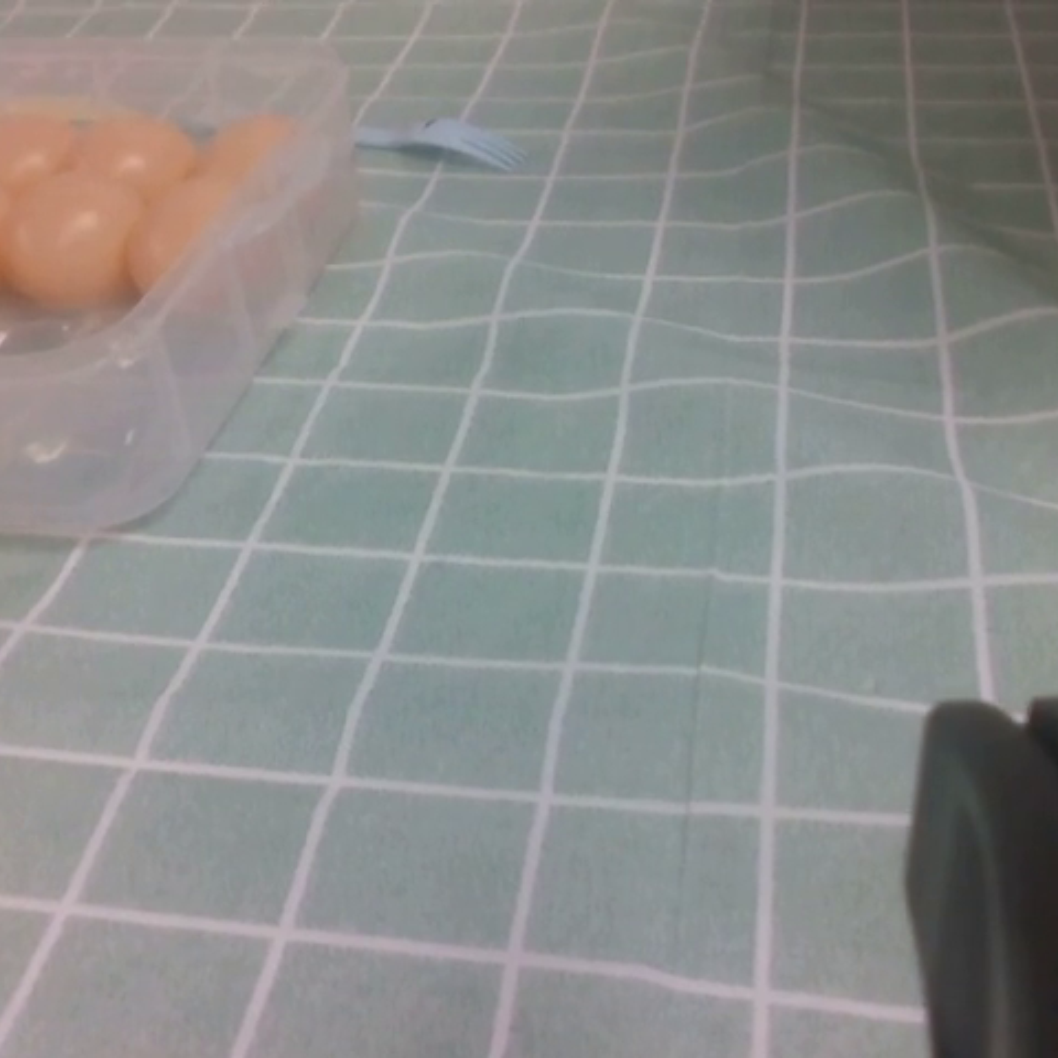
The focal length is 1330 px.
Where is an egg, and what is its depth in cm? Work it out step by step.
Pixel: (65, 232)
Edges: (58, 306), (77, 173)
Size in the image = sqrt((77 - 58)**2 + (306 - 173)**2) = 134 px
Actual size ~ 4.6 cm
Distance = focal length * actual size / size in the image = 1330 * 4.6 / 134 = 45.7 cm
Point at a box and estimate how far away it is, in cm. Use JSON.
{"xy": [73, 430], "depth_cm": 34.8}
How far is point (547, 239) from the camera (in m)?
0.489
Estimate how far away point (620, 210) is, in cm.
50.1
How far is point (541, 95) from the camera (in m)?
0.599
